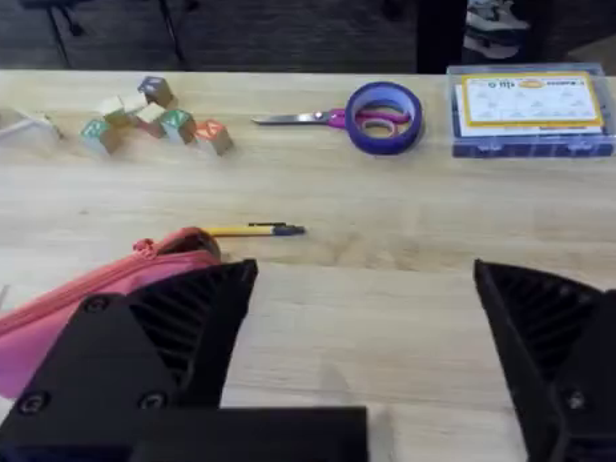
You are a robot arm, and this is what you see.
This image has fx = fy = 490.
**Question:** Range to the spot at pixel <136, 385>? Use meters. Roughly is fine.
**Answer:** 0.12 m or so.

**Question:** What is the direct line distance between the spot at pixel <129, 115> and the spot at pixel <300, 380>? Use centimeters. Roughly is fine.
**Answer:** approx 43 cm

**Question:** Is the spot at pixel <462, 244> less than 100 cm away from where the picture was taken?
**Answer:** Yep

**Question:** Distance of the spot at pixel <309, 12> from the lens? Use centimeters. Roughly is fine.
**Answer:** Somewhere near 239 cm.

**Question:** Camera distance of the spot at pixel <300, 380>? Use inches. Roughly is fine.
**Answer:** Roughly 18 in.

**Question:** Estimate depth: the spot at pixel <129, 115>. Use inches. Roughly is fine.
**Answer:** Its depth is about 27 in.

